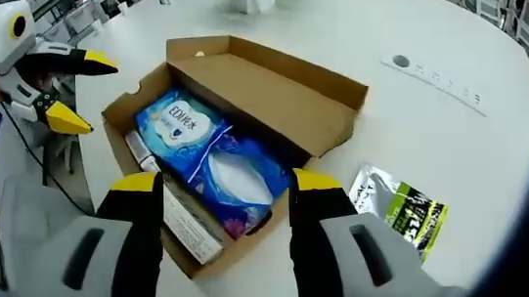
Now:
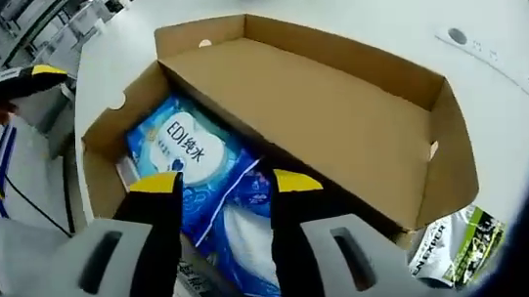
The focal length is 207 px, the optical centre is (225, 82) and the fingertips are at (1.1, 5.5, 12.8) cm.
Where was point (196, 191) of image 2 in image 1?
[189, 149]
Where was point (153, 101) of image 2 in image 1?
[159, 91]
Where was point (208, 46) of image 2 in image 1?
[202, 56]
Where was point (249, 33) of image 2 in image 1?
[233, 50]
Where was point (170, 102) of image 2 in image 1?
[171, 94]
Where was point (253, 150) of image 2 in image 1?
[229, 120]
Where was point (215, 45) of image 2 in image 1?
[207, 56]
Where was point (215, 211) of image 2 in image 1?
[202, 157]
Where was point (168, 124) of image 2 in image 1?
[169, 108]
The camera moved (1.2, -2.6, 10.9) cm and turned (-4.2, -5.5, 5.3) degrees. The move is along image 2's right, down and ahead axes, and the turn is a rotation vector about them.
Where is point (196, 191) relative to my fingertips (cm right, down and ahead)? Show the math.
In image 1: (189, 149)
Lens distortion: too large to triangulate
Estimated depth ≈ 16.4 cm
Right of the camera ≈ -2.6 cm
Down from the camera ≈ 9.7 cm
Offset = (right, down, depth) - fingertips = (-2.6, 9.7, 16.4) - (1.1, 5.5, 12.8) = (-3.7, 4.2, 3.6) cm
Is that point where the fingertips would close? no
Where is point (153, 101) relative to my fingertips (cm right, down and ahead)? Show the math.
In image 1: (159, 91)
Lens distortion: small
Without the rotation = (159, 91) rotated by (4.2, 5.5, -5.3) degrees = (181, 81)
Parallax in x = 181 - 153 = 28 px
Pixels from centre = 181 - 225 = -44 px
Depth = (focal length × move right - pixels from centre × move ahead) / parallax = (207 × 1.2 - (-44) × 10.9) / 28 = (248.4 - (-479.6)) / 28 = 728 / 28 = 26.0 cm
Right of the camera ≈ -9.5 cm
Down from the camera ≈ 2.4 cm
Offset = (right, down, depth) - fingertips = (-9.5, 2.4, 26.0) - (1.1, 5.5, 12.8) = (-10.6, -3.1, 13.2) cm
Is that point where the fingertips would close? no
